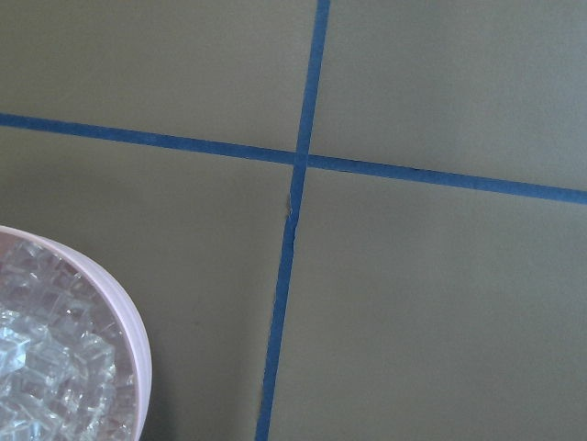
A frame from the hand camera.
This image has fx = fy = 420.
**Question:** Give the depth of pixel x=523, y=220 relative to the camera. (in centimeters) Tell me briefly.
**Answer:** Looks like 33.0 centimeters.

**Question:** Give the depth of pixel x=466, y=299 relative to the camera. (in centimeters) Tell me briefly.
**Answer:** Looks like 33.1 centimeters.

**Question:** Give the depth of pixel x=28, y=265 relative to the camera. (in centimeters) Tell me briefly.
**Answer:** Looks like 28.1 centimeters.

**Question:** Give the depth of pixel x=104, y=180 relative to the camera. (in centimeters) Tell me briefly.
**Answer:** Looks like 33.9 centimeters.

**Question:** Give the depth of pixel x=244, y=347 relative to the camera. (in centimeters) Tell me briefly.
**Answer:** Looks like 33.5 centimeters.

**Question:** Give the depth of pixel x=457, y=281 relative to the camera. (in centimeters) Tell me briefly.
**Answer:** Looks like 33.1 centimeters.

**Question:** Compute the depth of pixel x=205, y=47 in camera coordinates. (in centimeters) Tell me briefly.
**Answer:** Roughly 33.8 centimeters.

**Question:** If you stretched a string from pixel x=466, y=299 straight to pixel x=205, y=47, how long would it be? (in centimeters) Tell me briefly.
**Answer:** About 28.6 centimeters, straight-line.

